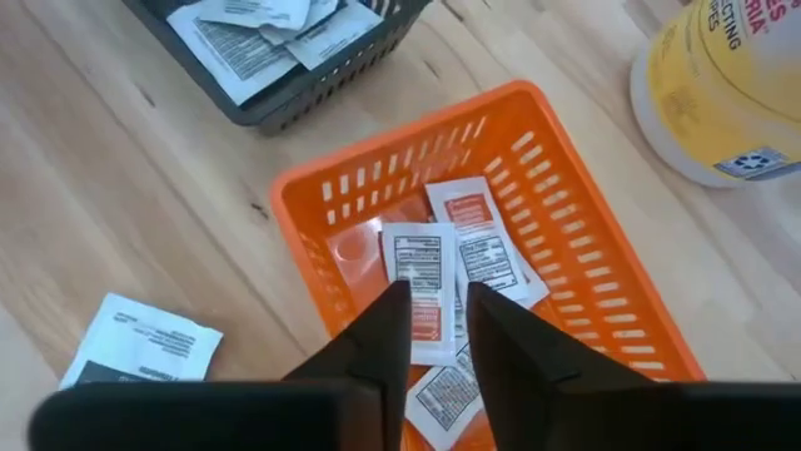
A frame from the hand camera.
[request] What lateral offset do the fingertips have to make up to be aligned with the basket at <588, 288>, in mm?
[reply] That's 72 millimeters right.
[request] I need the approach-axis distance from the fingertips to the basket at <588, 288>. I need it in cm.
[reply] Looks like 6.1 centimeters.
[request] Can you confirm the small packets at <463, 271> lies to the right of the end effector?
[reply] Yes
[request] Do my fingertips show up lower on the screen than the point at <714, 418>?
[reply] No.
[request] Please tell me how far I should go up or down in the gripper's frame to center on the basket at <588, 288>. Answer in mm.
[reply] The up/down offset of the basket at <588, 288> from the tool axis, in the gripper's own frame, is 33 millimeters down.
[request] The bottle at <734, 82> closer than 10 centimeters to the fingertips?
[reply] No
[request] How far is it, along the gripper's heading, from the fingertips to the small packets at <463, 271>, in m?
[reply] Close to 0.077 meters.
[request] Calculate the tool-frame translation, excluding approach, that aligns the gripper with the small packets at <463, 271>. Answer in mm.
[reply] Move 19 millimeters right and 32 millimeters down.
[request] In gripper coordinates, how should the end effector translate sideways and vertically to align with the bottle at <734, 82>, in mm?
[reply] It's 139 millimeters right and 52 millimeters up in the gripper's frame.
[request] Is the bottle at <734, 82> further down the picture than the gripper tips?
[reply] No.
